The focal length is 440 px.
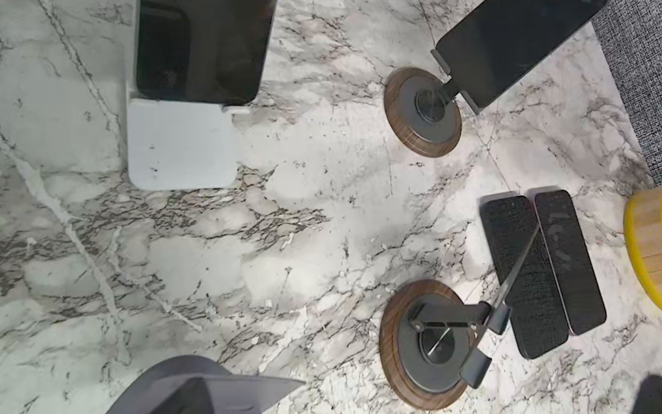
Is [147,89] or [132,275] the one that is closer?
[147,89]

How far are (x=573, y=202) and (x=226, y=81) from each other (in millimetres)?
406

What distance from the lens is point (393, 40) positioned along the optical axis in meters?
0.444

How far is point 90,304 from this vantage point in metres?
0.290

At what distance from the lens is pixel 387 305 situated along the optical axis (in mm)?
362

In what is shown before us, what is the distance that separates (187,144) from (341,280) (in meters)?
0.144

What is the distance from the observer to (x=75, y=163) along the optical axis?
11.95 inches

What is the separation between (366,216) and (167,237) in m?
0.148

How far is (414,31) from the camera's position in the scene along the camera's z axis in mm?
460

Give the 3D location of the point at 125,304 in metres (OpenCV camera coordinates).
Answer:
(-0.115, 0.051, 0.296)

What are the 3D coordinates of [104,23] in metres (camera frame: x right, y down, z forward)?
(-0.154, -0.121, 0.331)

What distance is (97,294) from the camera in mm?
293

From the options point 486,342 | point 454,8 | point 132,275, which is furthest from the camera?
point 454,8

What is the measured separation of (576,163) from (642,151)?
182 millimetres

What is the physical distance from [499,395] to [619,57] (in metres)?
0.605

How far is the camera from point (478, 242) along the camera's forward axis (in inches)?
16.49

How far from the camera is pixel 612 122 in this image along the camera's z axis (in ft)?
1.919

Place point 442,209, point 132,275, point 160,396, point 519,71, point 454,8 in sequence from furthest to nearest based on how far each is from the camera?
point 454,8 → point 442,209 → point 519,71 → point 132,275 → point 160,396

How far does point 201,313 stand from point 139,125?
12.1 centimetres

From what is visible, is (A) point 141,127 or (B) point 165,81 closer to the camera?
(B) point 165,81

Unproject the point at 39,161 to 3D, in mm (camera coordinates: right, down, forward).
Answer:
(-166, -28, 297)

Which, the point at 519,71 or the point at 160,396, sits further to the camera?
the point at 519,71

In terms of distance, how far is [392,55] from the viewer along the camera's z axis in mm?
437
